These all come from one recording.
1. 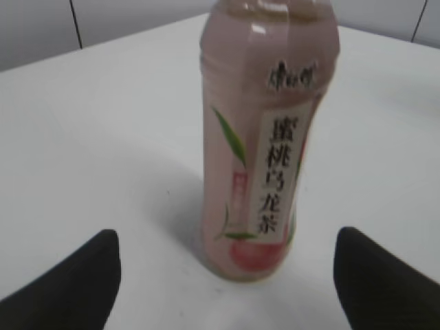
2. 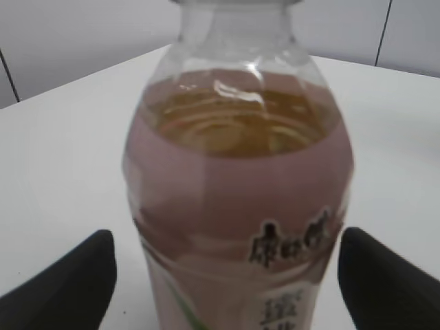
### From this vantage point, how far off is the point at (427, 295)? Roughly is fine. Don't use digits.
Eight centimetres

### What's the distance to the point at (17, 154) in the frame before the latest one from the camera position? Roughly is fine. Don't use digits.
Twenty-nine centimetres

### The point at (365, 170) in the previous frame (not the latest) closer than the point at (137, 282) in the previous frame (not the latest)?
No

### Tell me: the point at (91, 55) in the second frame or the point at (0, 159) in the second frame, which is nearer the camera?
The point at (0, 159) in the second frame

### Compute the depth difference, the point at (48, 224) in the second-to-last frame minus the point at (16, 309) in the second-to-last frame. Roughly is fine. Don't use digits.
Seventeen centimetres

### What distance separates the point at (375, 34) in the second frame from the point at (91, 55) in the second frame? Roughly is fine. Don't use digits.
Forty-six centimetres

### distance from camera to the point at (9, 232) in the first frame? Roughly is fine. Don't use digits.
Twenty-three centimetres

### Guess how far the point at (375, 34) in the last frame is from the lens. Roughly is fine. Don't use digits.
Fifty-six centimetres

